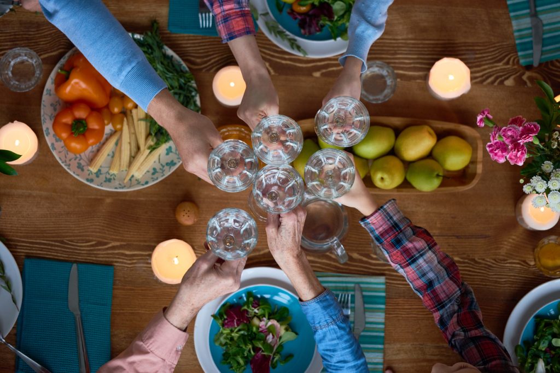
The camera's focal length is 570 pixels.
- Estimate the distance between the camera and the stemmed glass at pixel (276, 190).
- 91.9 cm
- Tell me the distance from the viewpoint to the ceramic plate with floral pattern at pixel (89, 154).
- 109.2 cm
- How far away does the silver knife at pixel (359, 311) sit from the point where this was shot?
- 106.7 cm
